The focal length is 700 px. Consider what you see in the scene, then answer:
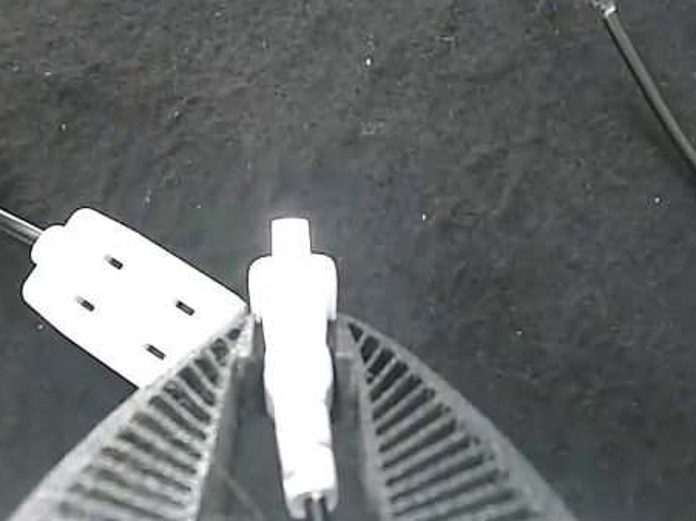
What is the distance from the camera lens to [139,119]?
0.640 feet

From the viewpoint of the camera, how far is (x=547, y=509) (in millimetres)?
86

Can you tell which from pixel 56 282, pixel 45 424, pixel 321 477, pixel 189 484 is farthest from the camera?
pixel 45 424

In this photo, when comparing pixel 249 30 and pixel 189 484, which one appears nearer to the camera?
pixel 189 484

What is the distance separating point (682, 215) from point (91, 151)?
15.6 cm

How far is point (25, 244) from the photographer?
0.19 m

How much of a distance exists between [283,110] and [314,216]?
32 millimetres

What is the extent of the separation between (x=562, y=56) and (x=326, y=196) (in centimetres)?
7.3

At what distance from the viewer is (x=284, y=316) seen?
0.13 meters

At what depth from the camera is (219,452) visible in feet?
0.32

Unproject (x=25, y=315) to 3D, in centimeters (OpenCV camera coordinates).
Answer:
(-8.6, 1.5, 18.7)

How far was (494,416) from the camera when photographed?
0.17 metres

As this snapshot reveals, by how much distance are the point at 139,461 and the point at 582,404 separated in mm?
112

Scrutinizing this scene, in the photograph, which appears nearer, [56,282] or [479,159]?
[56,282]

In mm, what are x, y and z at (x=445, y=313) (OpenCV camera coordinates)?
(24, 13, 175)

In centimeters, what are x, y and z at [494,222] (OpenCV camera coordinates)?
(3.7, -1.0, 17.9)

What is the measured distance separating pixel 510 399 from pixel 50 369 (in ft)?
0.39

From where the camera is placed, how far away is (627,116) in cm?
18.0

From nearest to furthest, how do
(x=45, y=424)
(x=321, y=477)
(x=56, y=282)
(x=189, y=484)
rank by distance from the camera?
1. (x=189, y=484)
2. (x=321, y=477)
3. (x=56, y=282)
4. (x=45, y=424)

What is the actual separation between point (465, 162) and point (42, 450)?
0.431 ft

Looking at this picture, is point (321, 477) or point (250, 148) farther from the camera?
point (250, 148)

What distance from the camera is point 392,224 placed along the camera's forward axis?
0.595ft

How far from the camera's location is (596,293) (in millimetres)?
172
